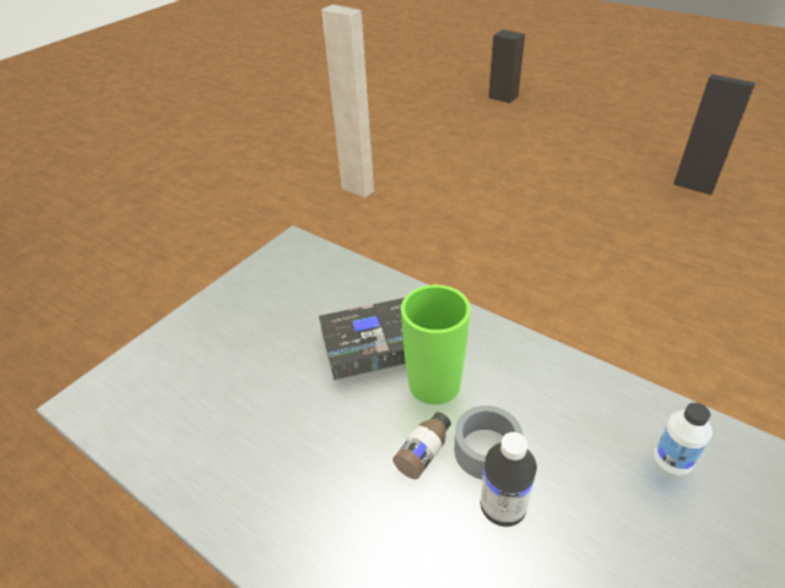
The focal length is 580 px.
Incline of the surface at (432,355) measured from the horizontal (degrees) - 88 deg
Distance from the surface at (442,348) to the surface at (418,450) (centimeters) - 14.7 centimetres
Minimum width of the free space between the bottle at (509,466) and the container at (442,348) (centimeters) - 15.0 centimetres
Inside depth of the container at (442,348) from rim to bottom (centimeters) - 16.7 centimetres
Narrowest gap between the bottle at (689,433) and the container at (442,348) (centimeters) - 29.7 centimetres
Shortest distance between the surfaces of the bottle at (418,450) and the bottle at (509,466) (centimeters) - 8.0 centimetres
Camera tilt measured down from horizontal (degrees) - 42 deg
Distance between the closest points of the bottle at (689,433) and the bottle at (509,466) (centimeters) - 20.6 centimetres
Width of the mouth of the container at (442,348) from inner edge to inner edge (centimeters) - 9.1 centimetres
